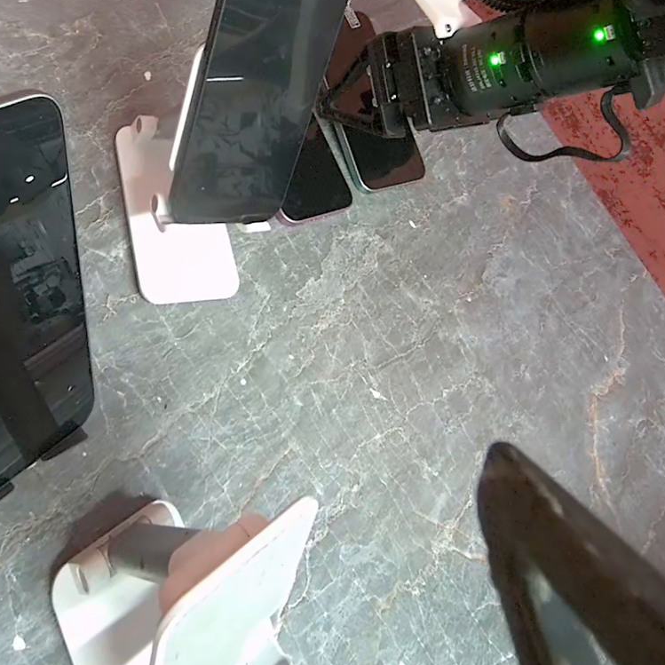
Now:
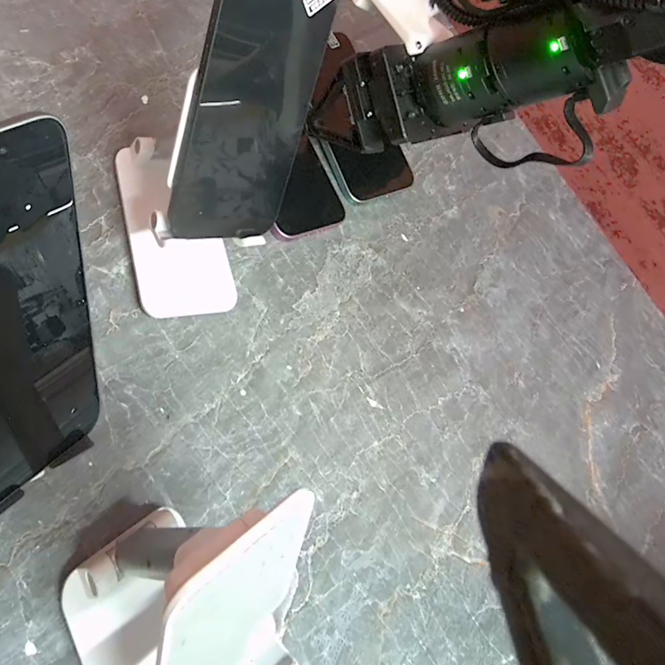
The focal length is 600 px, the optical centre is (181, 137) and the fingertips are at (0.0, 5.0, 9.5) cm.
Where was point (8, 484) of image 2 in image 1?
out of view
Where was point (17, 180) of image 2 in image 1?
[16, 153]
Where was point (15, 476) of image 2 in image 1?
[7, 465]
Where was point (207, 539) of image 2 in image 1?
[204, 546]
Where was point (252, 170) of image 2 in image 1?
[255, 146]
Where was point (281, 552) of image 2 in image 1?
[281, 561]
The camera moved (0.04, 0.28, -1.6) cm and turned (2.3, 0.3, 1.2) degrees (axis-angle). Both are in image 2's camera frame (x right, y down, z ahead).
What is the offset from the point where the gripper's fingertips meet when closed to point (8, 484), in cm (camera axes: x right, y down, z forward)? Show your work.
Match in image 1: out of view, so can't triangulate
Depth ≈ 24.8 cm
Right of the camera ≈ -7.2 cm
Down from the camera ≈ 13.5 cm
Offset = (right, down, depth) − fingertips = (-7.2, 13.5, 24.8) − (0.0, 5.0, 9.5) = (-7.2, 8.5, 15.3) cm
Would the fingertips close on that exact spot? no
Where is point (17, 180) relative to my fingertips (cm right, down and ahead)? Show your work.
Match in image 1: (16, 153)
Lens distortion: small
With the camera's turn undone = (16, 153) rotated by (-2.3, -0.3, -1.2) degrees = (13, 181)
Disparity in x = 13 − 17 = -4 px, too small to triangulate
Depth ≈ 22.1 cm
Right of the camera = (x − centre x) × depth / focal length = (17 − 181) × 22.1 / 600 = -6.0 cm
Down from the camera = (y − centre y) × depth / focal length = (180 − 137) × 22.1 / 600 = 1.6 cm
Offset = (right, down, depth) − fingertips = (-6.0, 1.6, 22.1) − (0.0, 5.0, 9.5) = (-6.0, -3.4, 12.6) cm
Would the fingertips close on that exact spot? no
